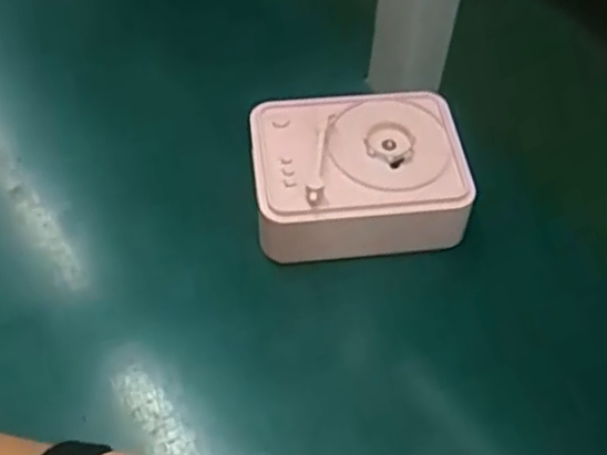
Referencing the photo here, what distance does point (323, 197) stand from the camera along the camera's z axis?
40.8 centimetres

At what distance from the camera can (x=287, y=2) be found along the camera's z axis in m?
1.390

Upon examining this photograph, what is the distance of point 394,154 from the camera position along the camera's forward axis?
0.436 m

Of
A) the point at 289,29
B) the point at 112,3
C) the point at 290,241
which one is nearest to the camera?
the point at 290,241

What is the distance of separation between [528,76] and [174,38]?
0.830 meters

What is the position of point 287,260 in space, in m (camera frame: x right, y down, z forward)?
(-0.009, 0.020, 0.433)

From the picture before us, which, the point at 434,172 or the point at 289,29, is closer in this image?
the point at 434,172

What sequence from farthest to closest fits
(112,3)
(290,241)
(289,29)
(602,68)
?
(289,29) → (112,3) → (602,68) → (290,241)

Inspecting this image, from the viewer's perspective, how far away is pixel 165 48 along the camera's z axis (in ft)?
4.496

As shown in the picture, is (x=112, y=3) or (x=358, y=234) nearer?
(x=358, y=234)

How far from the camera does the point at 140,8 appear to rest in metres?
1.278

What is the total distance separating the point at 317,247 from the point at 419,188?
69 mm

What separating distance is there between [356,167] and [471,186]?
0.223 ft

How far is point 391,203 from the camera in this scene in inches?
16.40

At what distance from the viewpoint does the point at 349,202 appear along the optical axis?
16.32 inches

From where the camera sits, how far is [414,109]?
45.7 centimetres

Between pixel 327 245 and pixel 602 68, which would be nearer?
pixel 327 245

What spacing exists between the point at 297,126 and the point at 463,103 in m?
0.311

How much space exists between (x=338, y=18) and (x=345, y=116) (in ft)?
3.437

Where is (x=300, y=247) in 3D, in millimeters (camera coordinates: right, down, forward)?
(-2, 12, 426)

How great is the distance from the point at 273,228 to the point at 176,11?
1.000 metres

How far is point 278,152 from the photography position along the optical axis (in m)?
0.440

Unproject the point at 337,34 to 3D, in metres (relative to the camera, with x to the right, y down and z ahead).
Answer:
(0.069, -0.389, 1.477)
